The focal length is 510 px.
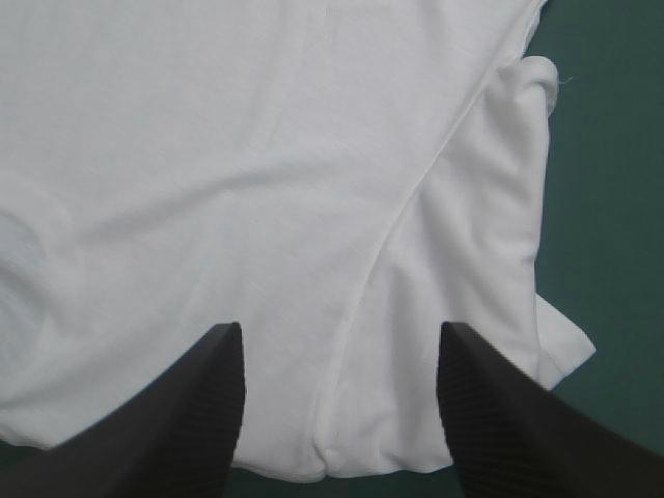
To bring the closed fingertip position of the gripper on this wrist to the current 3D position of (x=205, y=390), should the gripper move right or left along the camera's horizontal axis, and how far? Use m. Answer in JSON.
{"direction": "left", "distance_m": 0.024}

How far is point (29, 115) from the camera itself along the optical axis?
32.4 cm

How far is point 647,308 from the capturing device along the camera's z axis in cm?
25.2

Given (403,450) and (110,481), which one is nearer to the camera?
(110,481)

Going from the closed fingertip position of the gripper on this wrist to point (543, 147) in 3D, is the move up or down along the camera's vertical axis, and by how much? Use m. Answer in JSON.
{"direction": "up", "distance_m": 0.069}

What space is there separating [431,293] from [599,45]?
0.166 meters

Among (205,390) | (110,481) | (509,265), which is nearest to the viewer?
(110,481)

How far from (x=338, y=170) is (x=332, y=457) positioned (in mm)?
146

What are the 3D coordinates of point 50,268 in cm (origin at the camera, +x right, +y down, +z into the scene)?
(-16.0, 2.5, 29.5)

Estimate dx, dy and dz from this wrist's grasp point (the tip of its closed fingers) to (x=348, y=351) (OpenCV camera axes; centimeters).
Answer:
(0.7, 3.1, 13.3)

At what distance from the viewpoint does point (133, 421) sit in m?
0.079

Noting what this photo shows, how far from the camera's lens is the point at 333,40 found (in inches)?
11.93

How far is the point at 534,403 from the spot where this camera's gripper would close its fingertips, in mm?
50

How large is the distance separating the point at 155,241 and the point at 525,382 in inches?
9.50

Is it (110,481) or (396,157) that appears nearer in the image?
(110,481)

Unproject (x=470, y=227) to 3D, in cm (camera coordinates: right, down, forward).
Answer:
(7.1, 0.1, 26.0)

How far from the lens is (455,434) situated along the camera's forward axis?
0.108 meters

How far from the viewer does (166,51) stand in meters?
0.317

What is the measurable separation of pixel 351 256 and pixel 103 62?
0.201 m

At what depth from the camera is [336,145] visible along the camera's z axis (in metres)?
0.287

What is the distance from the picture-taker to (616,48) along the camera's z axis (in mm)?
282

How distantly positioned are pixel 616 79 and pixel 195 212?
0.241 m

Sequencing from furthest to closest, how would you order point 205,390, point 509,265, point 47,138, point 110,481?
point 47,138 > point 509,265 > point 205,390 > point 110,481

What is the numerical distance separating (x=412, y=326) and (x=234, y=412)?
0.151 metres

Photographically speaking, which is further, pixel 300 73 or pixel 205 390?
pixel 300 73

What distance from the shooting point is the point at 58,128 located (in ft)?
1.045

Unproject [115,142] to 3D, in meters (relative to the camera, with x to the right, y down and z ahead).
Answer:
(-0.129, -0.049, 0.309)
